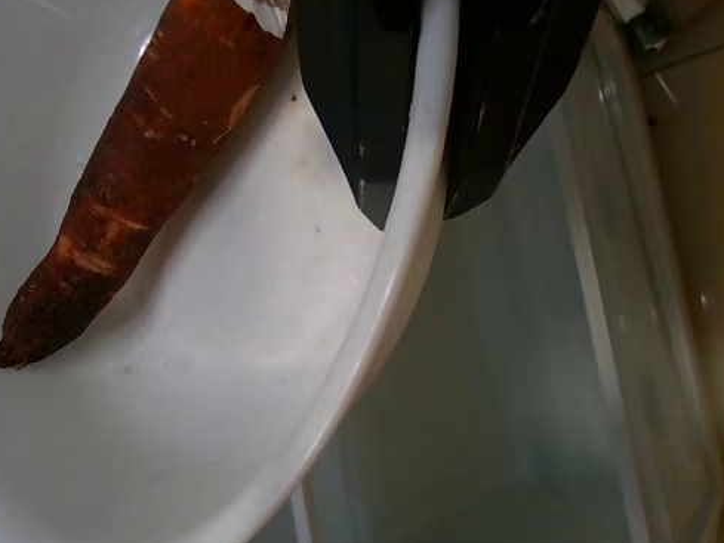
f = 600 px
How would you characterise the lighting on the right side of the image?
The right side of the image is rather dim.
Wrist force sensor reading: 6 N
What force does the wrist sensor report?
6 N
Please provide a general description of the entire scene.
A dark gripper holds the rim of a smooth white vessel that contains a long, tapering, reddish-brown root vegetable. Beneath and beside the vessel is a greyish-green surface with a pale raised border, and a brownish area is visible at the right edge.
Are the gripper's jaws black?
Yes, they are black.
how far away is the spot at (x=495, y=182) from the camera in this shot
I'd estimate 7.7 centimeters.
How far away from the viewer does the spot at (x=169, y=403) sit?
It's roughly 13.9 centimeters from the lens.
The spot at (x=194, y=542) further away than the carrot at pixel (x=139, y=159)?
No.
